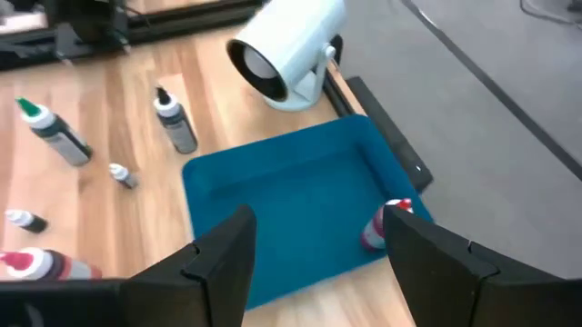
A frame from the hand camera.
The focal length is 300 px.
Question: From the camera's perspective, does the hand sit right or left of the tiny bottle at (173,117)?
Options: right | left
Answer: right

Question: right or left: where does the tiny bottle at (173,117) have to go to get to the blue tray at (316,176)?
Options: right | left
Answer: right

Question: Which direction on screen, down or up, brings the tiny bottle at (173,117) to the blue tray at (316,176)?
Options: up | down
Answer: down

